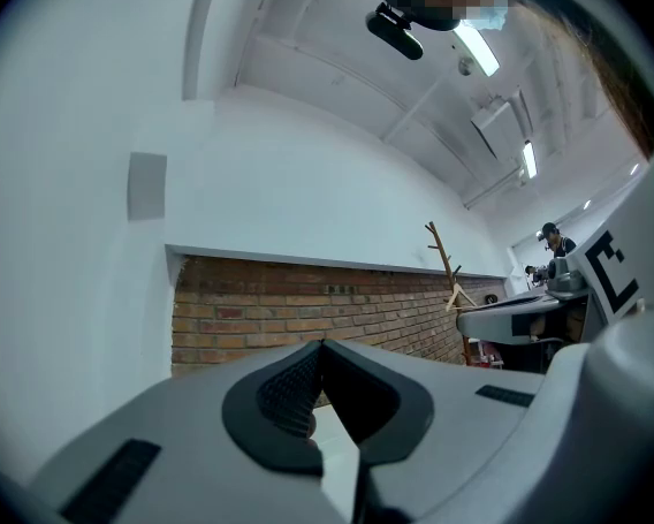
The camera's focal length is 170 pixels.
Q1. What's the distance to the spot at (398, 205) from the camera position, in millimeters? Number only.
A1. 1329

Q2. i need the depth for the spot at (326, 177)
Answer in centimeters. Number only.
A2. 100.9

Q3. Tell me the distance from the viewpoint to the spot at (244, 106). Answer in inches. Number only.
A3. 37.0

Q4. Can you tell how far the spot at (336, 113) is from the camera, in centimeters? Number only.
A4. 149.9

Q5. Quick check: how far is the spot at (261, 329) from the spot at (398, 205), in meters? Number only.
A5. 1.309

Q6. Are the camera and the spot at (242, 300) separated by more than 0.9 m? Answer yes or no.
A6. No

